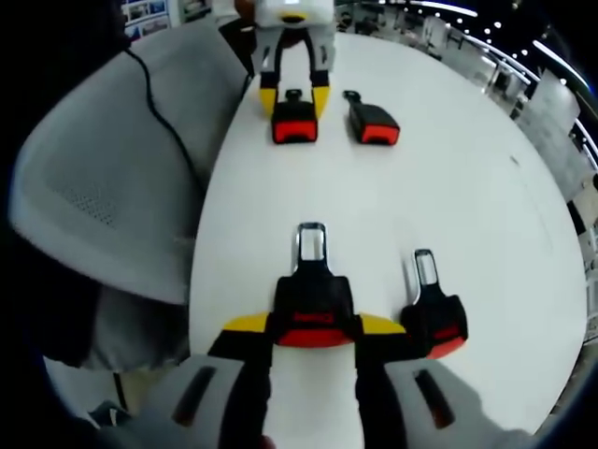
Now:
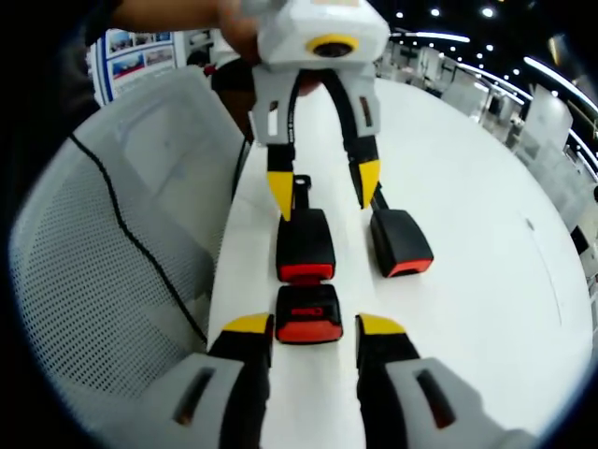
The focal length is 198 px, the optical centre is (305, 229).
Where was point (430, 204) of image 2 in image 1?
[405, 113]
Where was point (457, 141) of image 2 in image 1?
[444, 88]
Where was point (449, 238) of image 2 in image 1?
[422, 135]
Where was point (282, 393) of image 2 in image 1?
[269, 221]
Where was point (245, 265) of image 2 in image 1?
[247, 137]
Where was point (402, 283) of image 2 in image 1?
[376, 150]
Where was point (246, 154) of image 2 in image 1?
[249, 83]
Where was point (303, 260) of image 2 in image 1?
[291, 118]
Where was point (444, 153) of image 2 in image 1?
[427, 91]
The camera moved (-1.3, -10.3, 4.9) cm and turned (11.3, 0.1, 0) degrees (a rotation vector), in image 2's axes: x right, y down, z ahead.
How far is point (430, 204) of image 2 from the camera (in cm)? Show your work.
Same point in image 1: (405, 113)
Lens distortion: too large to triangulate
Depth ≈ 24.4 cm
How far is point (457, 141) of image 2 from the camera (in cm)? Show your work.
Same point in image 1: (444, 88)
Lens distortion: too large to triangulate
Depth ≈ 42.6 cm
